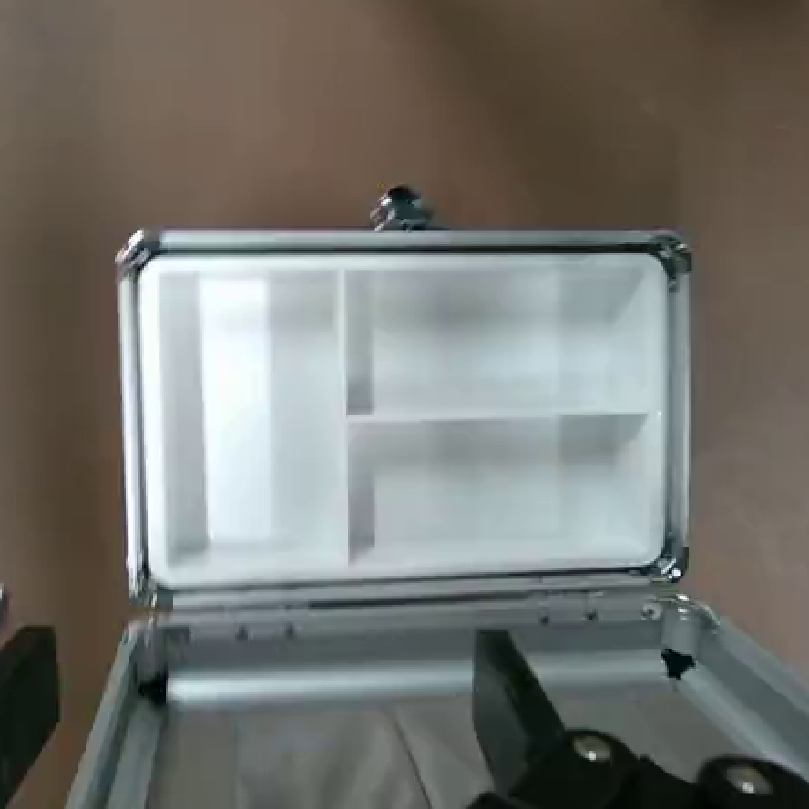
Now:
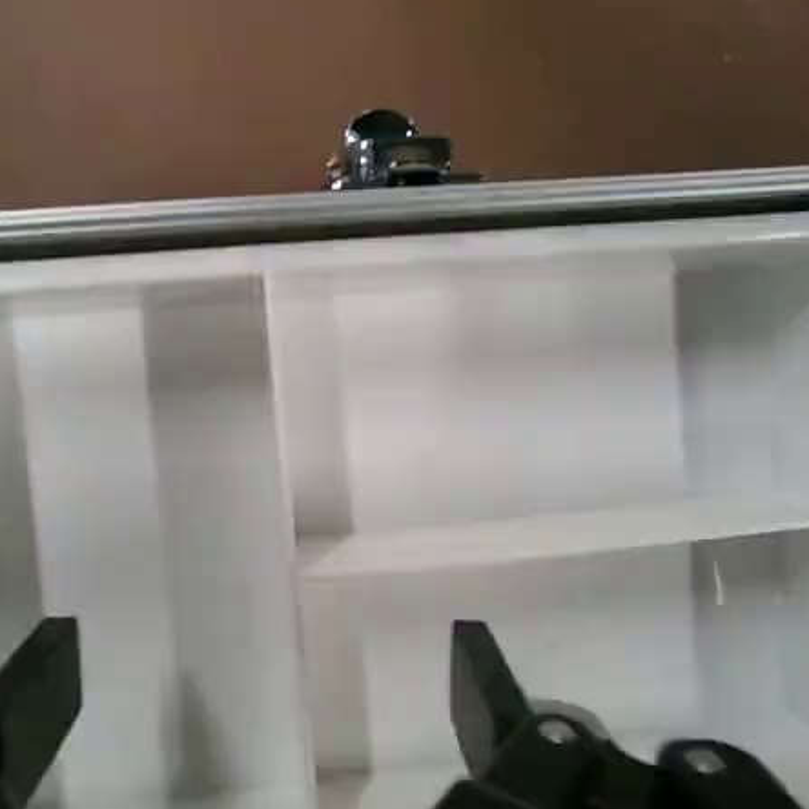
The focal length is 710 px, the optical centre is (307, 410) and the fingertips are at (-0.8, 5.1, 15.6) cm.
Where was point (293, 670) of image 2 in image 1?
[341, 477]
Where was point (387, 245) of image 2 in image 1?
[401, 258]
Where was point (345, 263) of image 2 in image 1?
[379, 267]
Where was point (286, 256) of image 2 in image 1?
[348, 261]
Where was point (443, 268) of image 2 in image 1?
[430, 272]
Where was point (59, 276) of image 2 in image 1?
[234, 263]
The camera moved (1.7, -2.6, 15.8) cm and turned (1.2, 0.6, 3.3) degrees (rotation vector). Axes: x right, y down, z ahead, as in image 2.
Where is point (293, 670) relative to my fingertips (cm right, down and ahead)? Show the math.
Same point in image 1: (341, 477)
Lens distortion: small
Corrected for the turn = (341, 477) rotated by (-1.2, -0.6, -3.3) degrees = (338, 490)
Disparity in y = 490 - 670 = -180 px
Pixels from centre = 490 - 410 = 80 px
Depth = (focal length × move down - pixels from centre × move ahead) / disparity = (710 × (-2.6) - 80 × 15.8) / (-180) = (-1846 - 1264) / (-180) = -3110 / (-180) = 17.3 cm
Right of the camera = (x - centre x) × depth / focal length = (293 - 307) × 17.3 / 710 = -0.3 cm
Down from the camera = (y - centre y) × depth / focal length = (670 - 410) × 17.3 / 710 = 6.3 cm
Offset = (right, down, depth) - fingertips = (-0.3, 6.3, 17.3) - (-0.8, 5.1, 15.6) = (0.5, 1.2, 1.7) cm
Is that point where the fingertips would close? no
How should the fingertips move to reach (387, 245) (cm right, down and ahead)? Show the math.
Same point in image 1: (401, 258)
Lens distortion: small
Corrected for the turn = (401, 258) rotated by (-1.2, -0.6, -3.3) degrees = (385, 269)
Disparity in y = 269 - 245 = 24 px
Pixels from centre = 269 - 410 = -141 px
Depth = (focal length × move down - pixels from centre × move ahead) / disparity = (710 × (-2.6) - (-141) × 15.8) / 24 = (-1846 - (-2227.8)) / 24 = 381.8 / 24 = 15.9 cm
Right of the camera = (x - centre x) × depth / focal length = (387 - 307) × 15.9 / 710 = 1.8 cm
Down from the camera = (y - centre y) × depth / focal length = (245 - 410) × 15.9 / 710 = -3.7 cm
Offset = (right, down, depth) - fingertips = (1.8, -3.7, 15.9) - (-0.8, 5.1, 15.6) = (2.6, -8.8, 0.3) cm
Is that point where the fingertips would close? no
